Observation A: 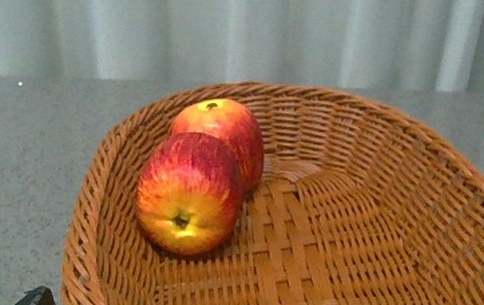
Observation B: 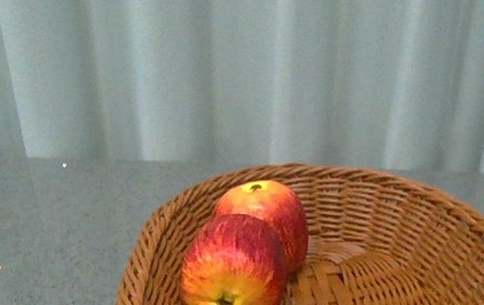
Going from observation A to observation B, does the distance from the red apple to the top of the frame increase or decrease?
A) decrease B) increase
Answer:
B
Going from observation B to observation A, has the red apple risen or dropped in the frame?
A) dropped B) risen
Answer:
B
